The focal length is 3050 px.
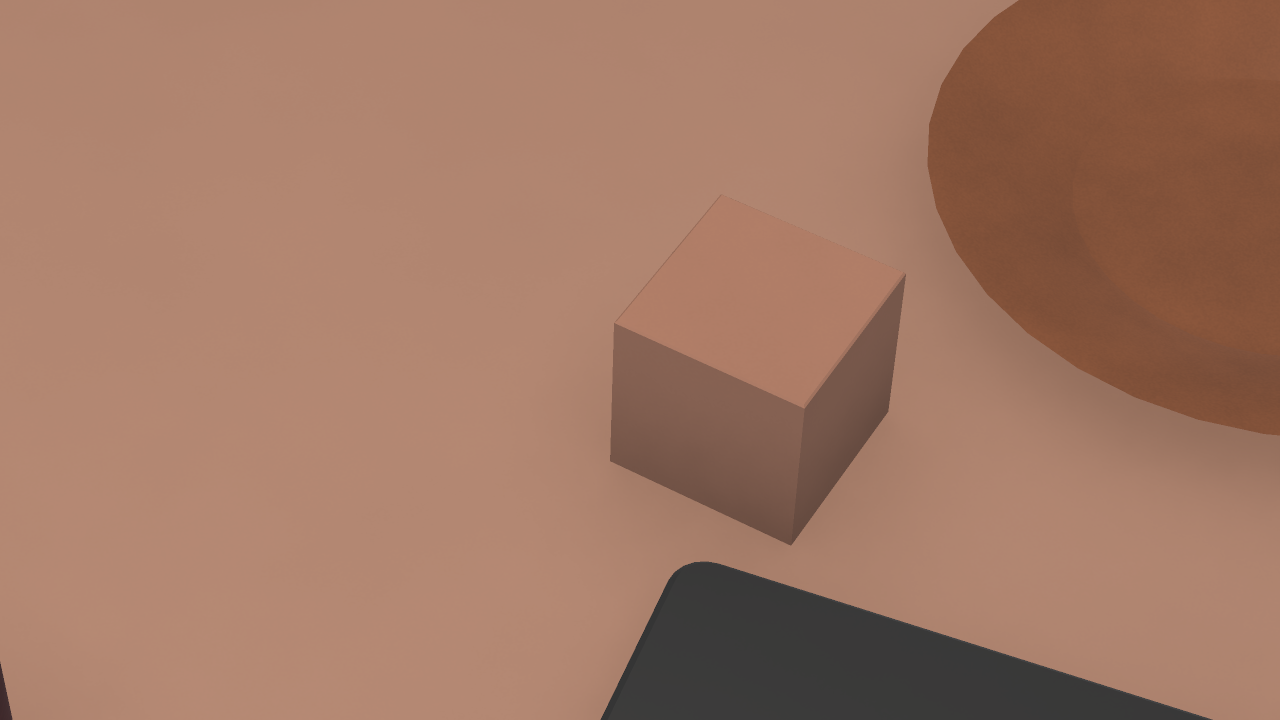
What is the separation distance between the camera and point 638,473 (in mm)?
746

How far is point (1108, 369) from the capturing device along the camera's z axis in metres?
0.751

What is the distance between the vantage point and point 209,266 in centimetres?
79.1

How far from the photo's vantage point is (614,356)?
0.720 meters

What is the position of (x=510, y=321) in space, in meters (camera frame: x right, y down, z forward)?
(-0.033, -0.010, 0.780)

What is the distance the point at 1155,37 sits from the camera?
0.846 m

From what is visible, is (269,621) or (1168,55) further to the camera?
(1168,55)

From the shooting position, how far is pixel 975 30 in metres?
0.861

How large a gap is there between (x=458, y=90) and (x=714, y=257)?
0.140 m

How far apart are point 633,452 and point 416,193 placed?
0.370ft

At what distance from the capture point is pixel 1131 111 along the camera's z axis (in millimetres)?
834

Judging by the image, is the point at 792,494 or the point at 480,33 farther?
the point at 480,33

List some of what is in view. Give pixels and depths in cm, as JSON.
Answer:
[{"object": "block", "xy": [754, 367], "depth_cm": 70.3}]

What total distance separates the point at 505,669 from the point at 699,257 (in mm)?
108

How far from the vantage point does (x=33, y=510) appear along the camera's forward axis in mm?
734

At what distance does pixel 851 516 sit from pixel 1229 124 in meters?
0.176

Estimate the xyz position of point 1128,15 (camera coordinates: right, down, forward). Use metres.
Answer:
(0.136, -0.096, 0.847)

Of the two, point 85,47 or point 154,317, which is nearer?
point 154,317
